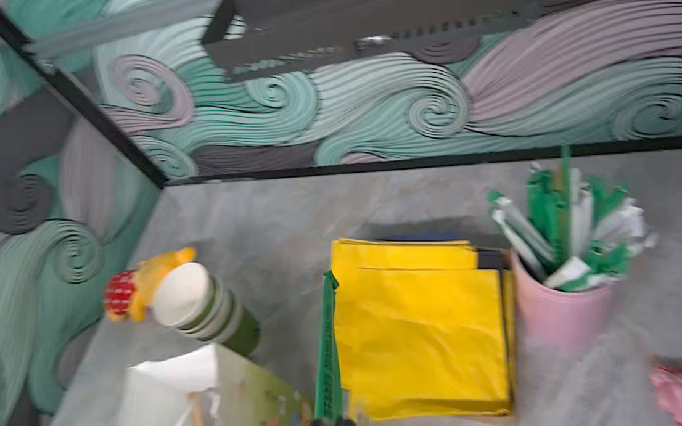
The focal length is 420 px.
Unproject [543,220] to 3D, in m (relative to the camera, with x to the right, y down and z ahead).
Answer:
(0.230, 0.007, 0.482)

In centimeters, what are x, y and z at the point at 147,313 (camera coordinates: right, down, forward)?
(-39.5, 19.2, 84.4)

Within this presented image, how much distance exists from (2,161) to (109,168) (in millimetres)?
223

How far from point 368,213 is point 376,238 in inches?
2.26

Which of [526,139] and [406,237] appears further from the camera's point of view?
[526,139]

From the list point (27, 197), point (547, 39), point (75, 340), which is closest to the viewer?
point (547, 39)

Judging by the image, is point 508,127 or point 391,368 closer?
point 391,368

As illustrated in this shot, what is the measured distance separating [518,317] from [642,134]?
14.55 inches

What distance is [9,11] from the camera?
2.400 ft

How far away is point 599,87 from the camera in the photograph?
0.65 m

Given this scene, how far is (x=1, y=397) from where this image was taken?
29.80 inches

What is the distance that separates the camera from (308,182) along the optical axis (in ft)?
2.90

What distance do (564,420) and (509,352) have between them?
0.294ft

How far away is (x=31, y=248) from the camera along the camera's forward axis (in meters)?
0.81

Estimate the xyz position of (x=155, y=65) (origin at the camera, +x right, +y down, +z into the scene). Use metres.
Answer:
(-0.358, -0.266, 0.787)

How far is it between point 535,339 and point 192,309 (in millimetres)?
464

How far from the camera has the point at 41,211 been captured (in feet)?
2.70

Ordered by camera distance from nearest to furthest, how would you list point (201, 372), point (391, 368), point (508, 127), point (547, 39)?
point (201, 372) → point (391, 368) → point (547, 39) → point (508, 127)

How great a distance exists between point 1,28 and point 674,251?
3.753ft

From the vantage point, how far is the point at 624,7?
543 mm

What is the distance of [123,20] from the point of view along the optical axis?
2.279 ft

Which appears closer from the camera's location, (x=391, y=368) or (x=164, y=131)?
(x=391, y=368)

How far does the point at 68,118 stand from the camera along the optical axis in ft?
2.87
